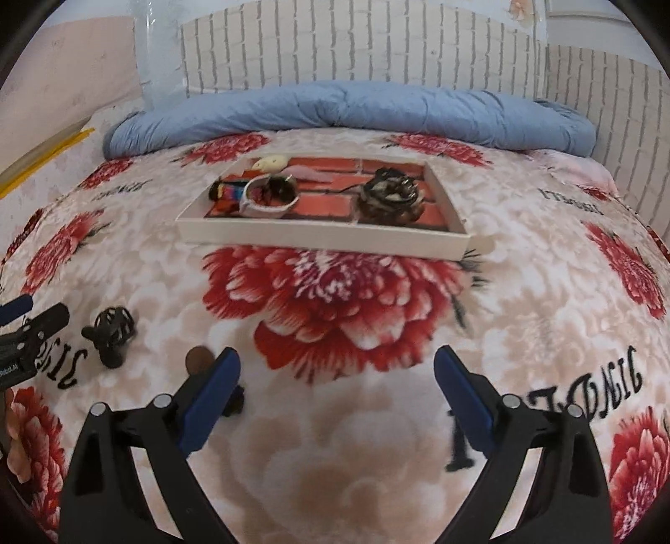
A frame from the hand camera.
Question: Can you estimate how far the point at (264, 319) is from the point at (277, 106)? Measure in cm. Roughly is fine. Just the number.
Answer: 72

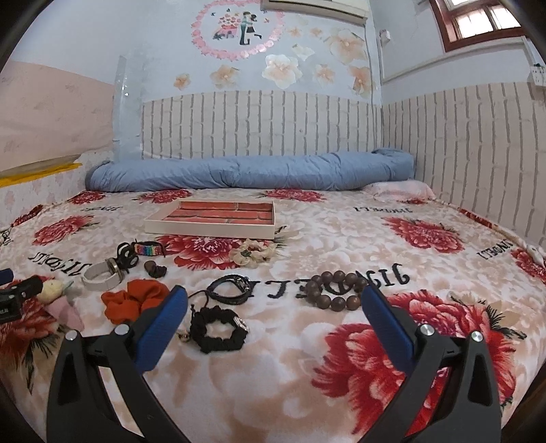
Question: Can you estimate how far the point at (269, 371) is from the point at (187, 157)? Measure in cm. Roughly is fine. Just the number.
Answer: 148

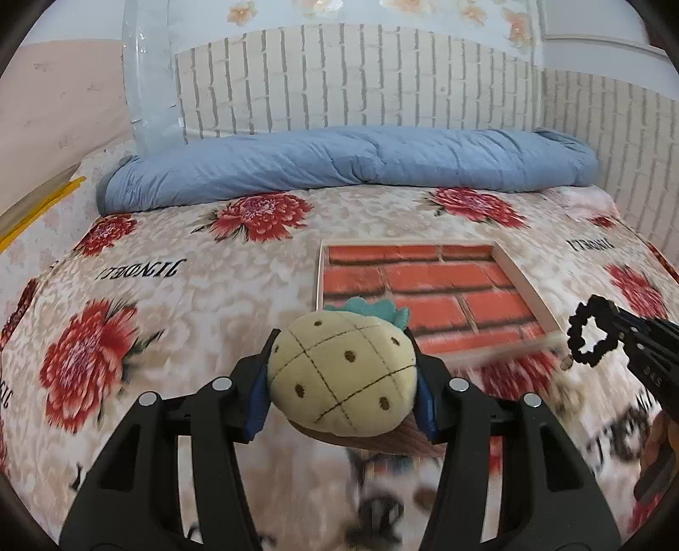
Question: Can you estimate how far the point at (448, 154) is from the point at (466, 230)? Measure in cm. Roughly is fine. Just the number.
Answer: 35

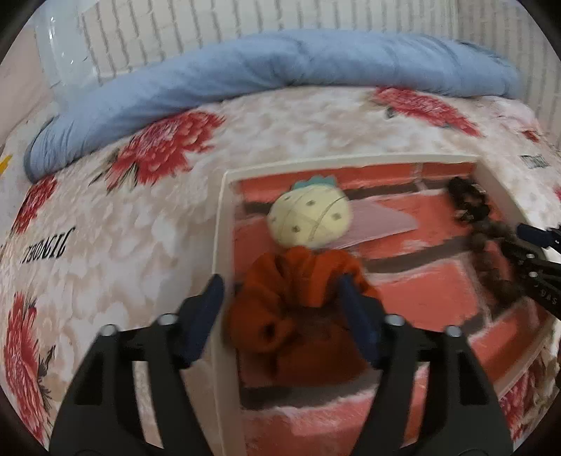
Question: Can you estimate how far the point at (370, 126) is from the point at (413, 141)? Measure in cm. Roughly is fine. Just the number.
Answer: 7

